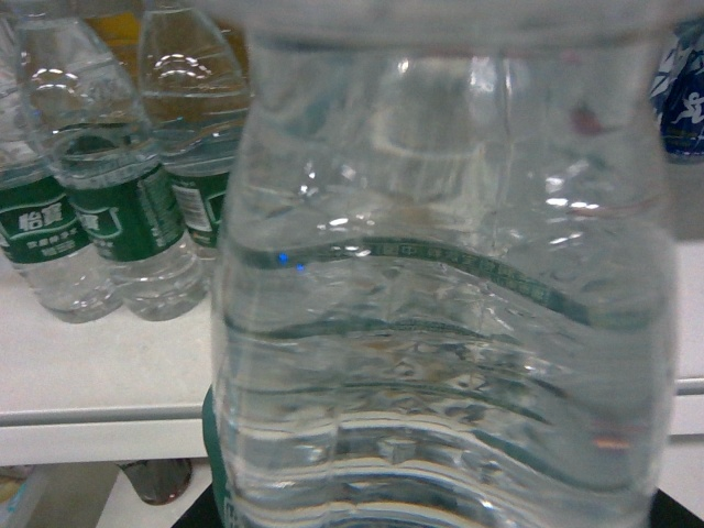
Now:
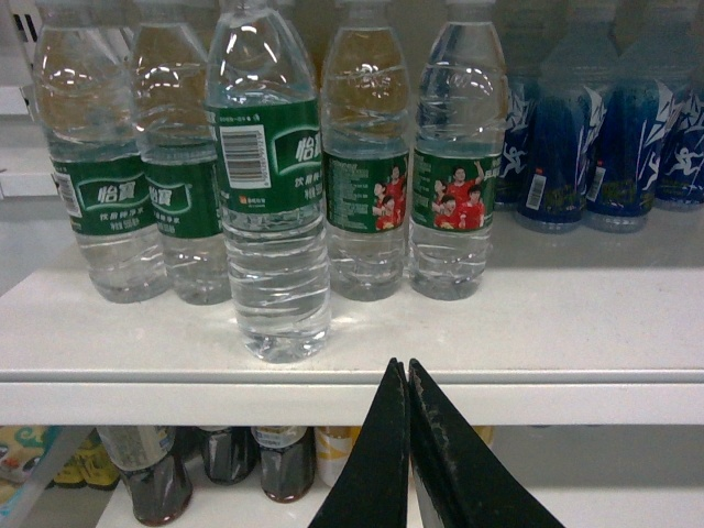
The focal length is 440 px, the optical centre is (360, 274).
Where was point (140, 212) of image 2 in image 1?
[73, 234]
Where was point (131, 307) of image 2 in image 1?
[86, 328]
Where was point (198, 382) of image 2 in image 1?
[152, 416]
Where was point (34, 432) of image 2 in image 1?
hidden
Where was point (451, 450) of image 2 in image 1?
on the gripper
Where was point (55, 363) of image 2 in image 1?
[5, 404]
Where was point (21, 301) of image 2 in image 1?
out of view
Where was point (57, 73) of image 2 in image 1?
out of view
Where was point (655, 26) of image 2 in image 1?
out of view
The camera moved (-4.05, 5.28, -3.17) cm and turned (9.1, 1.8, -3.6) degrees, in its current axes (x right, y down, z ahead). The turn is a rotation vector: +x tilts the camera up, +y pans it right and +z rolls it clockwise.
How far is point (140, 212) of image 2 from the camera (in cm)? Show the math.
In image 1: (73, 234)
Lens distortion: small
Corrected for the turn = (73, 234) rotated by (-9.1, -1.8, 3.6) degrees = (55, 285)
Disparity in x = 55 − 140 = -85 px
Pixels from centre = 55 − 360 = -305 px
Depth = (focal length × move right − pixels from centre × move ahead) / disparity = (440 × (-4.05) − (-305) × (-3.17)) / (-85) = (-1782 − 966.85) / (-85) = -2748.85 / (-85) = 32.3 cm
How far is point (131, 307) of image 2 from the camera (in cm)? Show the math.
In image 1: (86, 328)
Lens distortion: small
Corrected for the turn = (86, 328) rotated by (-9.1, -1.8, 3.6) degrees = (52, 384)
Disparity in x = 52 − 131 = -79 px
Pixels from centre = 52 − 360 = -308 px
Depth = (focal length × move right − pixels from centre × move ahead) / disparity = (440 × (-4.05) − (-308) × (-3.17)) / (-79) = (-1782 − 976.36) / (-79) = -2758.36 / (-79) = 34.9 cm
